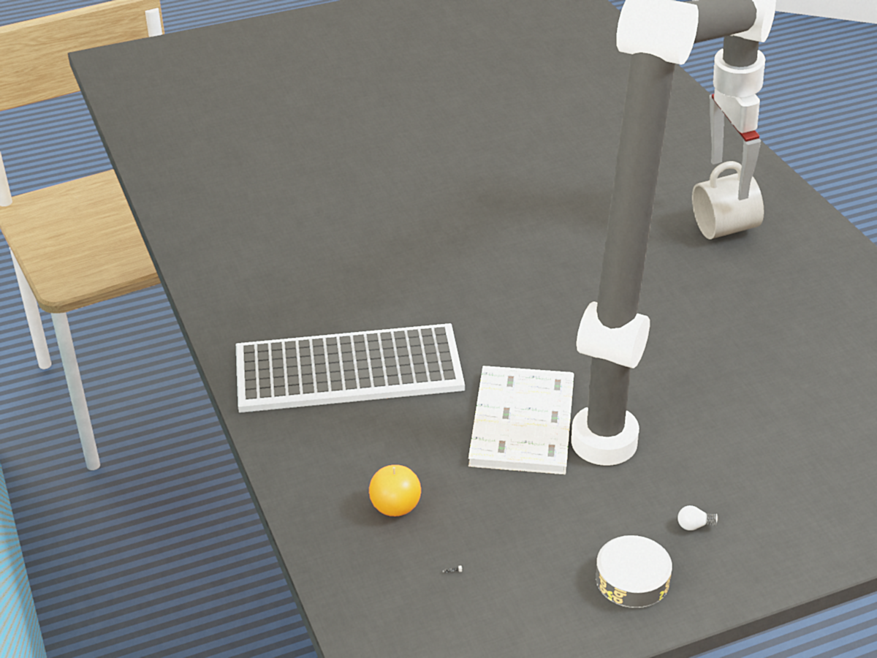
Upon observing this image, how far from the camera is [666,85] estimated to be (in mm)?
1560

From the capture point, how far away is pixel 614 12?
2.775 metres

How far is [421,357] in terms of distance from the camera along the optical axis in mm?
1964

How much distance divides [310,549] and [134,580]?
1259 millimetres

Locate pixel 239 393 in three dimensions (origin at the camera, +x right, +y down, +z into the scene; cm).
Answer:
(-26.5, 8.6, 191.7)

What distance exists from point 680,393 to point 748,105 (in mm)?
415

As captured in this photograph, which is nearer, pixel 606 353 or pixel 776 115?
pixel 606 353

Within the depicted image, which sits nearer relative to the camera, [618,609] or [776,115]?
[618,609]

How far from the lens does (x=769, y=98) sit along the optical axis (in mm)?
4288

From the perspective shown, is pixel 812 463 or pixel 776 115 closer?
pixel 812 463

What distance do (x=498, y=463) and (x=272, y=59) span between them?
1.130 meters

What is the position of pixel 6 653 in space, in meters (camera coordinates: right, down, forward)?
(-0.417, 0.314, 1.394)

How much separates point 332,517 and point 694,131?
1.045 m

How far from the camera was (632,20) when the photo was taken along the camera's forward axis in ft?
5.000

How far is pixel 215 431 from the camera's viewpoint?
10.503 feet

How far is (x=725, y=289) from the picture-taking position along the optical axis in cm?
210.1

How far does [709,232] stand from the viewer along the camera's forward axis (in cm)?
220.0
